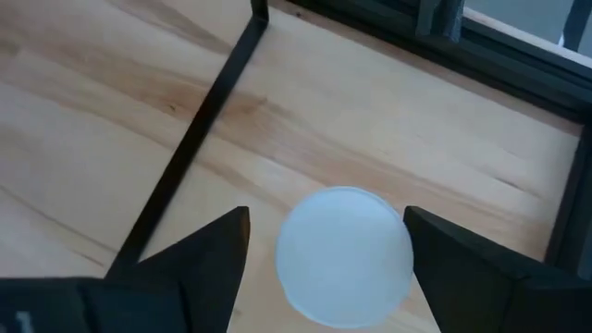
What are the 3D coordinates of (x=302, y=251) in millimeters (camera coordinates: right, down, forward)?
(1, 28, 103)

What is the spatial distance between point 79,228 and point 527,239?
249 mm

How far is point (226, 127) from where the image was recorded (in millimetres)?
176

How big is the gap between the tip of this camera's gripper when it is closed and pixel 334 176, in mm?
65

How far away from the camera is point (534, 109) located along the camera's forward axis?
0.597 feet

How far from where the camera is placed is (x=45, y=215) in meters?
0.17

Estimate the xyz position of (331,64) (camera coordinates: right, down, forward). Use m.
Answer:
(0.020, -0.064, 0.185)

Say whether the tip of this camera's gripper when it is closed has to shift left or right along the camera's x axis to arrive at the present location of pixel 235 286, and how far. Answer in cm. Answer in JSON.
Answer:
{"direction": "left", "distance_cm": 3.0}

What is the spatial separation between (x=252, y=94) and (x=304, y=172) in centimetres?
5.7

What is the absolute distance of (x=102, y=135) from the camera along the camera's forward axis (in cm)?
17.4

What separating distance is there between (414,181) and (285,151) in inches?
3.01

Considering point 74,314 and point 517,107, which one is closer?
point 74,314

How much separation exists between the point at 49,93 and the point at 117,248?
0.10 meters

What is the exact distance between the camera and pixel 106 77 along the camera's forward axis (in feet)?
0.59

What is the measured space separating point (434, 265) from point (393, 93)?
0.402 ft

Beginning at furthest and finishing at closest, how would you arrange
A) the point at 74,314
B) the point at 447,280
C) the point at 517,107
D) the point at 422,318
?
the point at 517,107 → the point at 422,318 → the point at 447,280 → the point at 74,314

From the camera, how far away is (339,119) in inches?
7.03

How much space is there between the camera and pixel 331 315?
0.323ft

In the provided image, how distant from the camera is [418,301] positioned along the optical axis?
0.16m

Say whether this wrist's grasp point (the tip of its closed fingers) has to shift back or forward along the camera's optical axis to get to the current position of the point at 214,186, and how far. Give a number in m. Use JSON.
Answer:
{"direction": "forward", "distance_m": 0.060}

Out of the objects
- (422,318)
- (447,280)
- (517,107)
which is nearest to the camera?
(447,280)

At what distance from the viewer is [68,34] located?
186mm

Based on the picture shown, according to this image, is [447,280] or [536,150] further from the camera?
[536,150]

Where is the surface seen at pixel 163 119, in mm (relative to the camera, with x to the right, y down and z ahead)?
(-81, -29, 177)

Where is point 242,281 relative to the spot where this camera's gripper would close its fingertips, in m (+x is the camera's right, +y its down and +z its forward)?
(-0.041, 0.042, 0.051)

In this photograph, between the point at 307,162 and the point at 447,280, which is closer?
the point at 447,280

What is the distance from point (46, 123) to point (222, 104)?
0.10m
